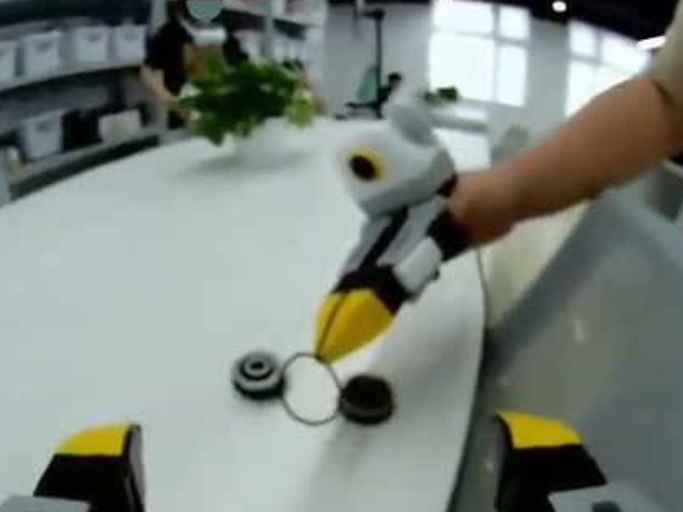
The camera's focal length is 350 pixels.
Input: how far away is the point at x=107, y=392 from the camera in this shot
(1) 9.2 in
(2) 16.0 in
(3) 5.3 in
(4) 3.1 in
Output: 1
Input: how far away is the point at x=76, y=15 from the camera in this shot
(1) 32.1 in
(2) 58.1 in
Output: 2
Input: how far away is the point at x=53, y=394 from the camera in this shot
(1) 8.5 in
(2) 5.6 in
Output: 1
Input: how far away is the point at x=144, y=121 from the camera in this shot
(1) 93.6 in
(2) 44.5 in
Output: 1
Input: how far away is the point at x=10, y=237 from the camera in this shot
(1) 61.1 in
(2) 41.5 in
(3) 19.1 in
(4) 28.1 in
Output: 3
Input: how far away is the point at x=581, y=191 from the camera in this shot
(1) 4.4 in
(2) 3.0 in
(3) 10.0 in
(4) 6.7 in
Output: 3
